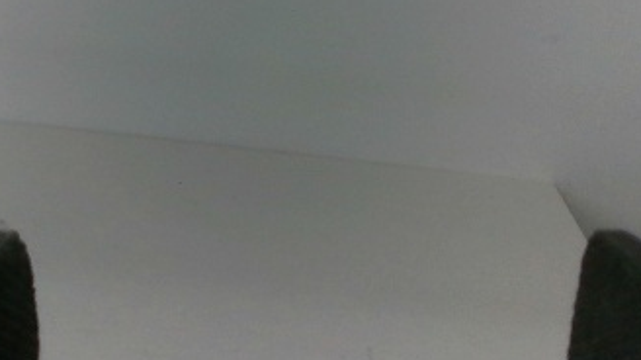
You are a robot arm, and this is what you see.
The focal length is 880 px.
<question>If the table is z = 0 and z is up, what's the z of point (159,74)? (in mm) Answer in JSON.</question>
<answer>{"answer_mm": 45}</answer>
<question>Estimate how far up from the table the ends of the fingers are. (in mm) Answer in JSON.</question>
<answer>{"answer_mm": 213}</answer>
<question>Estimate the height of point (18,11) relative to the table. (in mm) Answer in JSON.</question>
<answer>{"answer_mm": 82}</answer>
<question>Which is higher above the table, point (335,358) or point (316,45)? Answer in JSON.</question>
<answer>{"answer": "point (316,45)"}</answer>
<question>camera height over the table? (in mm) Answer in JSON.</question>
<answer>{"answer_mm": 281}</answer>
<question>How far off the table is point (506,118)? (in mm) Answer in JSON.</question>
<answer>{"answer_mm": 43}</answer>
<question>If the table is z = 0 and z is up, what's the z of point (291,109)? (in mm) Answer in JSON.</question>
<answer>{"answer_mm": 30}</answer>
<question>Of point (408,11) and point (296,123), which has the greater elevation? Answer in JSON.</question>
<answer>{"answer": "point (408,11)"}</answer>
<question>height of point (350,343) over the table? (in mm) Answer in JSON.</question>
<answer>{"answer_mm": 0}</answer>
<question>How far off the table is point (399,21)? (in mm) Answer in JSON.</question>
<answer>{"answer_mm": 108}</answer>
